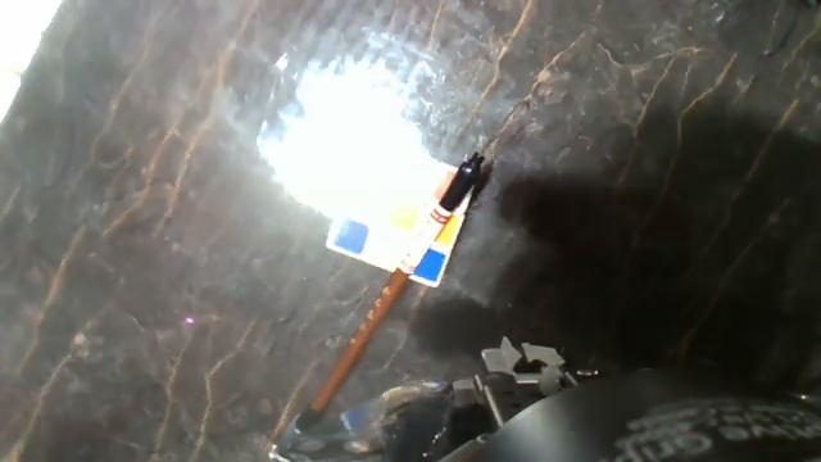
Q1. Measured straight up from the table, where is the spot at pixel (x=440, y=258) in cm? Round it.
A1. 0 centimetres.

